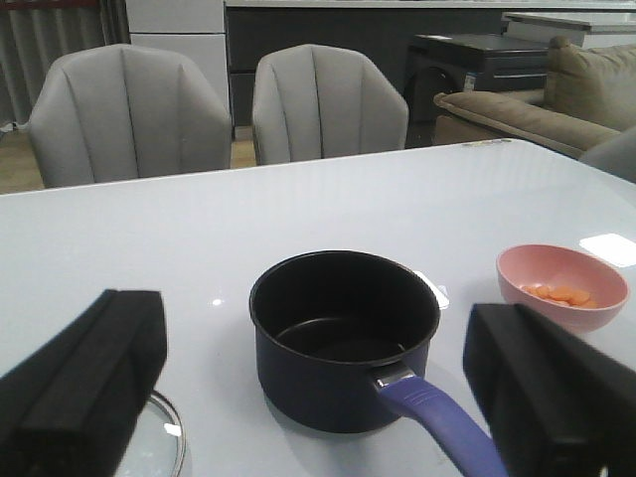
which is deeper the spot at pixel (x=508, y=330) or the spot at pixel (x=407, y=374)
spot at pixel (x=407, y=374)
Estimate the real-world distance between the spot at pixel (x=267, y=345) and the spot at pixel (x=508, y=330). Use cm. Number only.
32.4
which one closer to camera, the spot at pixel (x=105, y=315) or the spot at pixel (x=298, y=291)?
spot at pixel (x=105, y=315)
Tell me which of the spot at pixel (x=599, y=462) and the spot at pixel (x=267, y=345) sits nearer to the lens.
spot at pixel (x=599, y=462)
